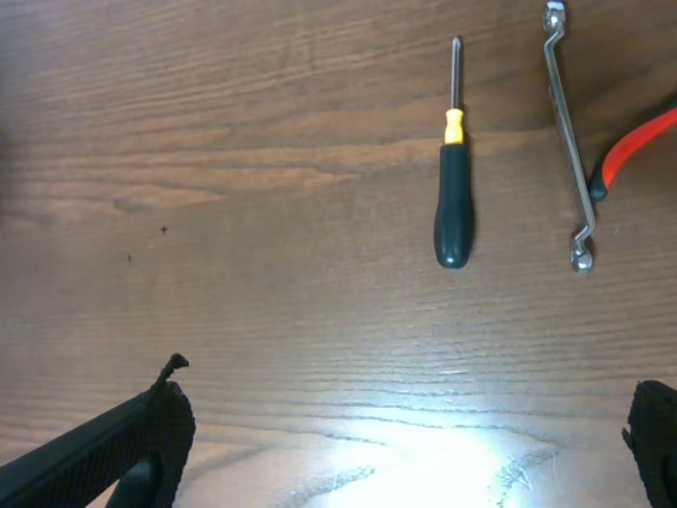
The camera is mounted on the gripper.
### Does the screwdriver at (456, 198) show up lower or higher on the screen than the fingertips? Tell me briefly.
The screwdriver at (456, 198) is higher in the image.

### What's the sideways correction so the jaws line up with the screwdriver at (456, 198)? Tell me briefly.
Something like 1.1 in right.

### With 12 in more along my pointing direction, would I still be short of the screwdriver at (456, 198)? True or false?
False.

